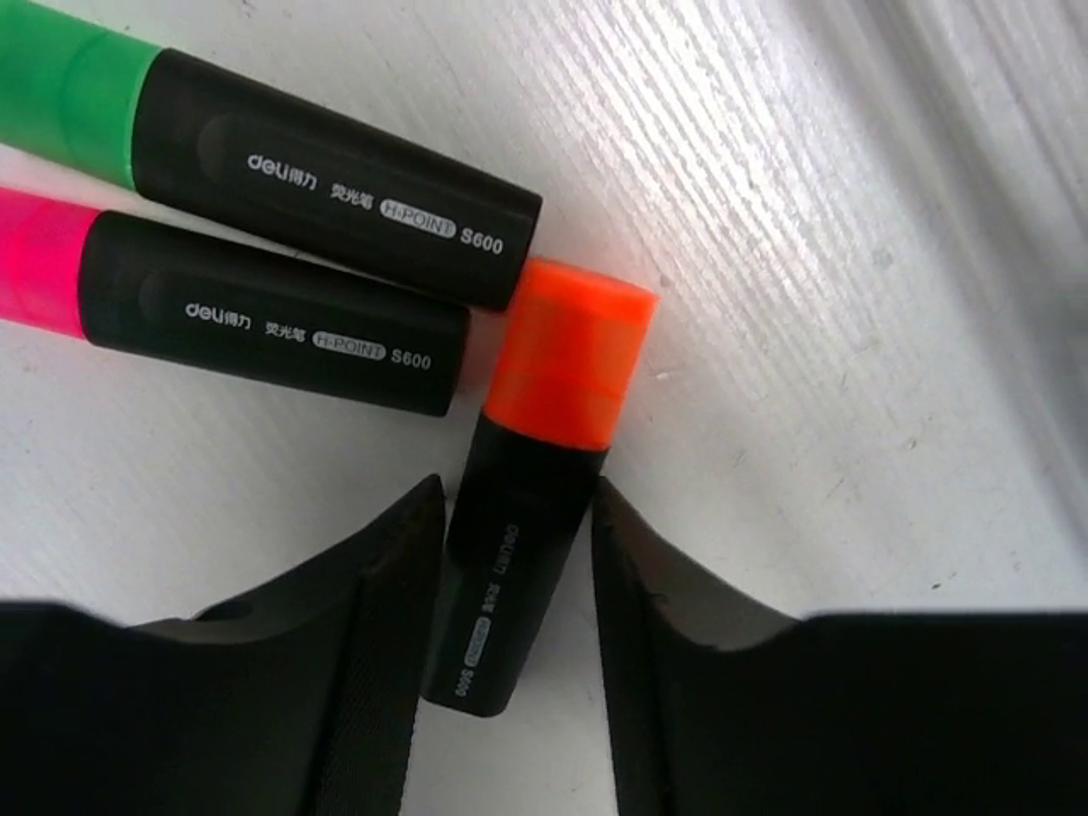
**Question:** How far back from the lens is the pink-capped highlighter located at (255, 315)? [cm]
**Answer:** about 12.7 centimeters

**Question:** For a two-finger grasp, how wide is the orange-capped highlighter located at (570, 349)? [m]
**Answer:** about 0.026 meters

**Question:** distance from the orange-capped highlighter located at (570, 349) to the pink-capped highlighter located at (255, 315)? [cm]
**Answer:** about 6.1 centimeters

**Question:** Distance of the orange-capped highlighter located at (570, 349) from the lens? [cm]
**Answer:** about 12.2 centimeters

